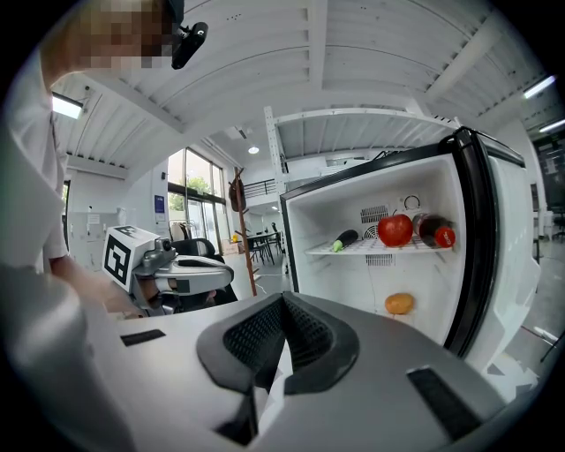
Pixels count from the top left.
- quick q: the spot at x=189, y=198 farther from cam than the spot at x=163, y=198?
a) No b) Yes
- b) Yes
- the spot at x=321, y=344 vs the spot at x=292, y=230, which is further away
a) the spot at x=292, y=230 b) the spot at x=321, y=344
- a) the spot at x=292, y=230
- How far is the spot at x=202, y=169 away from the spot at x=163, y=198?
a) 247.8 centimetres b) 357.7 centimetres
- a) 247.8 centimetres
